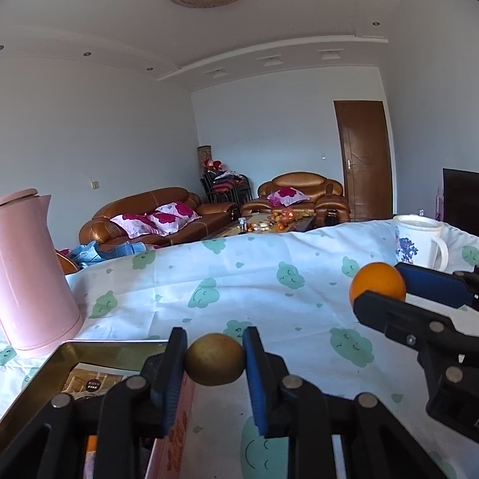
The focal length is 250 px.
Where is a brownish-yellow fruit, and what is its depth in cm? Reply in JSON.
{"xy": [215, 360], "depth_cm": 9.9}
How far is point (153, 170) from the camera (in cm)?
344.8
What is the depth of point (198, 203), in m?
3.749
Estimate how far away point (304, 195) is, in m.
3.309
